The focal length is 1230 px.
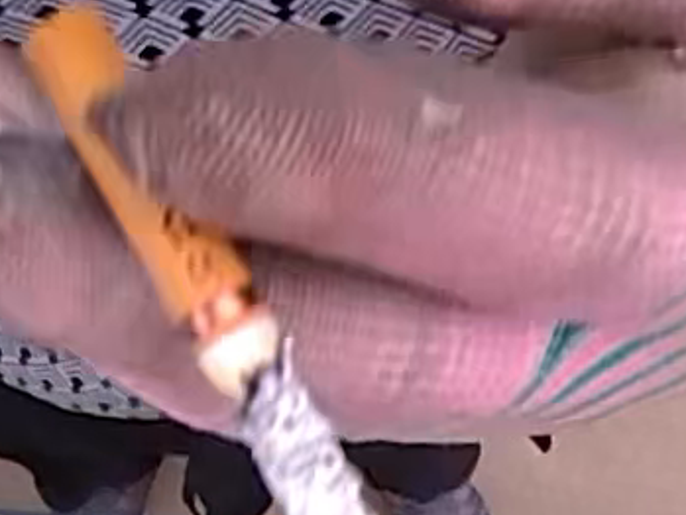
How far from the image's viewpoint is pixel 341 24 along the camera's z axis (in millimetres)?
299

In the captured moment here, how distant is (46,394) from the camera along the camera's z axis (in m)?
0.454

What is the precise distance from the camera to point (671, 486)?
1.468 metres

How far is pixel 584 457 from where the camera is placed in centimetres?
145.1

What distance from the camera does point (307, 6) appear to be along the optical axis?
0.961 feet

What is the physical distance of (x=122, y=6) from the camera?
0.933 feet
